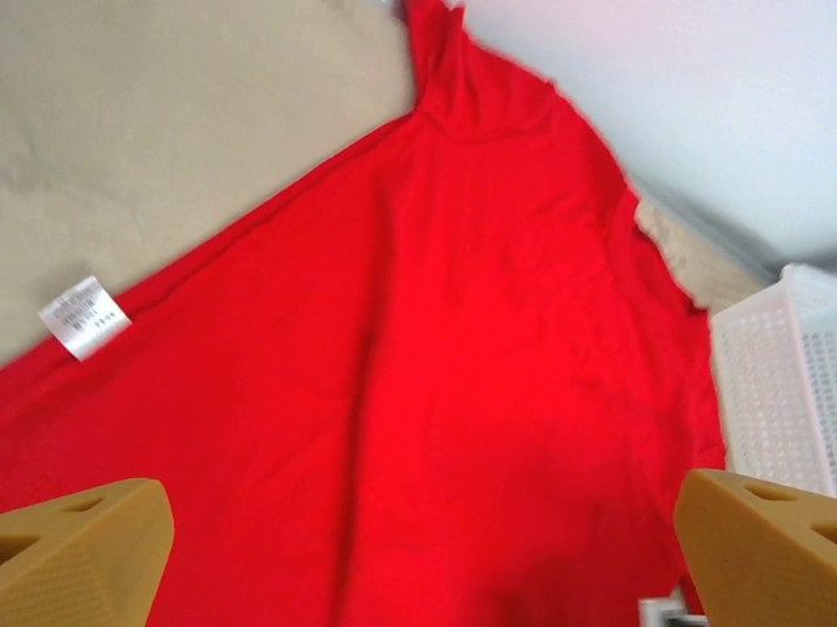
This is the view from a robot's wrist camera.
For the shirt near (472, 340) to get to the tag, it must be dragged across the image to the left.
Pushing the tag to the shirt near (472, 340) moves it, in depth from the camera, farther
